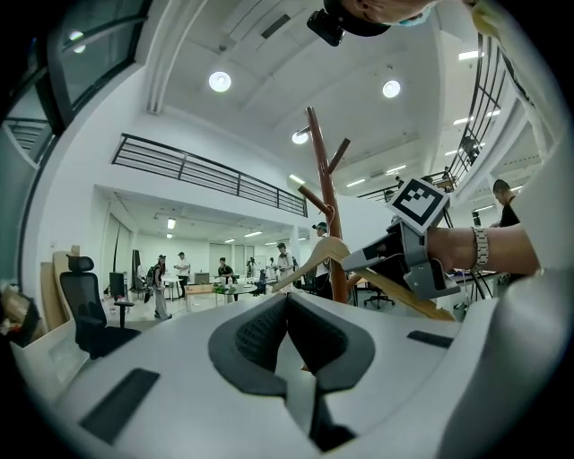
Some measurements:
Prompt: Can you measure the surface at column 238, row 166 to the surface at column 253, row 166, in m? Round it. Leave out the unit.
Response: 0.7

Prompt: Please report the distance between the lens and the surface at column 335, row 229. (Unit: m) Round it. Leave out the unit.
Response: 0.3

Prompt: The surface at column 210, row 203 or the surface at column 253, row 166, farther from camera?
Response: surface at column 253, row 166

Prompt: distance from camera to the surface at column 243, row 130, in m? Round it. Leave out the unit.
Response: 4.3

Prompt: For this image, determine the depth of the surface at column 378, row 209. (Unit: m) Round it. Leave out the unit.
Response: 4.2

Prompt: Depth reading at the surface at column 238, row 166, in m? Round it. Leave out the unit.
Response: 4.2

Prompt: How far is it from the surface at column 243, row 130 over to the surface at column 335, row 229, in m? Round it. Leave out the unit.
Response: 5.7

